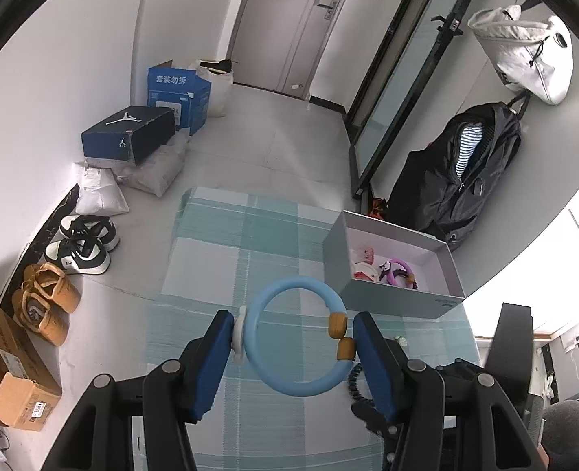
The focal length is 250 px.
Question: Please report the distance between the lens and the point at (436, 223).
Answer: 20.6 inches

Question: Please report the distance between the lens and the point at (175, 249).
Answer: 10.3 inches

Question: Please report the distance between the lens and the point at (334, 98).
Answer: 85.1 inches

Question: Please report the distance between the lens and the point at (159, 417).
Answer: 1.8 inches

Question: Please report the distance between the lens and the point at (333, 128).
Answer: 72.7 inches

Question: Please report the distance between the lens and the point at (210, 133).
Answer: 50.3 inches

